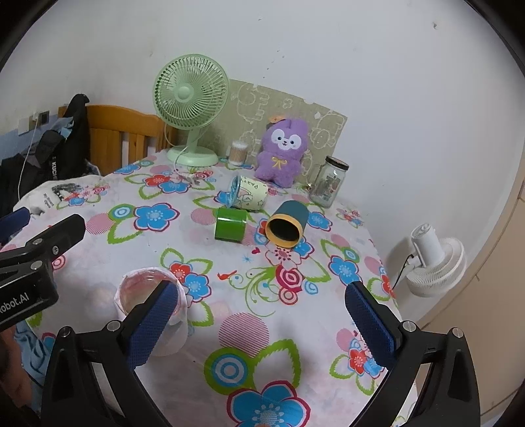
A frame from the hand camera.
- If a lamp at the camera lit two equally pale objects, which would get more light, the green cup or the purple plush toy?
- The green cup.
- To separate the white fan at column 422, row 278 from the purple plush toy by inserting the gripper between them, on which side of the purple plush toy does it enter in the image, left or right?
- Right.
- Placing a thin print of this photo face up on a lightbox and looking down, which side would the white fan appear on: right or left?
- Right.
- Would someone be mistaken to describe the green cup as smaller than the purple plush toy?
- No.
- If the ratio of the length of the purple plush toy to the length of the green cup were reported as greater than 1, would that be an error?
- No.
